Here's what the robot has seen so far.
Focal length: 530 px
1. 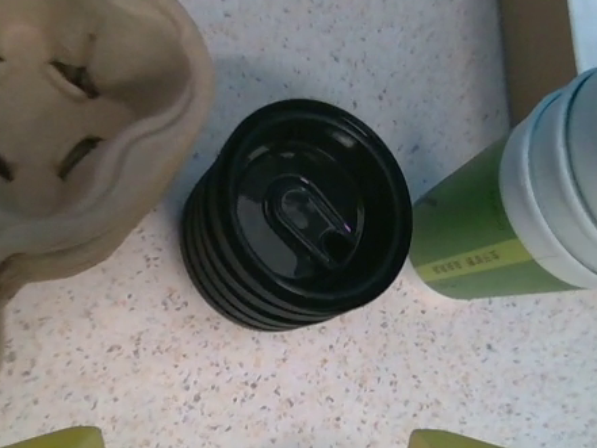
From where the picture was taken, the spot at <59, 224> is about 14.6 cm away.
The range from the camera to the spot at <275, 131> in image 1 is 22.4 cm.
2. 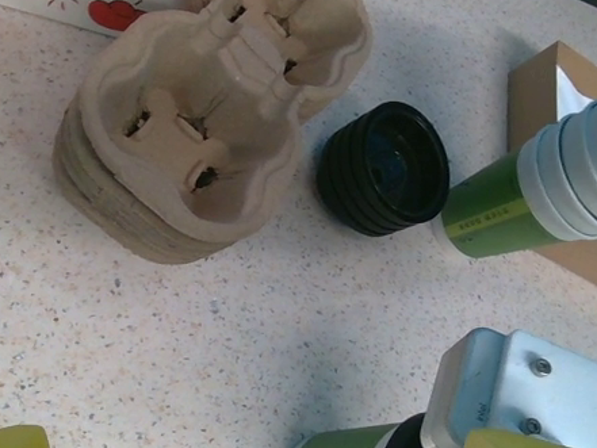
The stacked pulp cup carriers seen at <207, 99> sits 28.6 cm from the camera.
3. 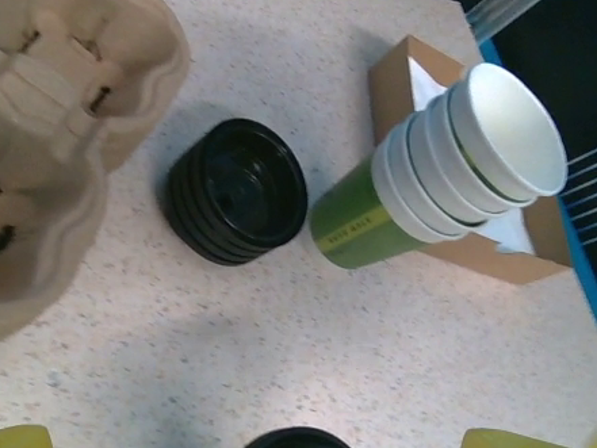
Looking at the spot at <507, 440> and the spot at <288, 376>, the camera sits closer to the spot at <507, 440>.
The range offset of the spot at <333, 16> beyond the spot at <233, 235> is 27.3 cm.
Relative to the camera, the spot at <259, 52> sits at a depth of 49.6 cm.
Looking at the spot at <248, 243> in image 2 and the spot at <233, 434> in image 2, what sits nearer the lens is the spot at <233, 434> in image 2.
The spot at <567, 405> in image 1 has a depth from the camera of 33.0 cm.
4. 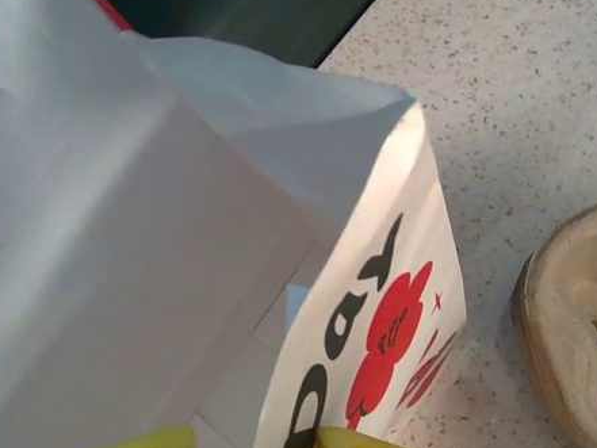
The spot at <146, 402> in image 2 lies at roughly 29.3 cm from the camera.
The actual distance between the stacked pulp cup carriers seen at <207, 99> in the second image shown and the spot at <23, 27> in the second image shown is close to 14.3 cm.
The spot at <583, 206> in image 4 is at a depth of 31.3 cm.
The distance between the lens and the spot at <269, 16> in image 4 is 32.9 cm.
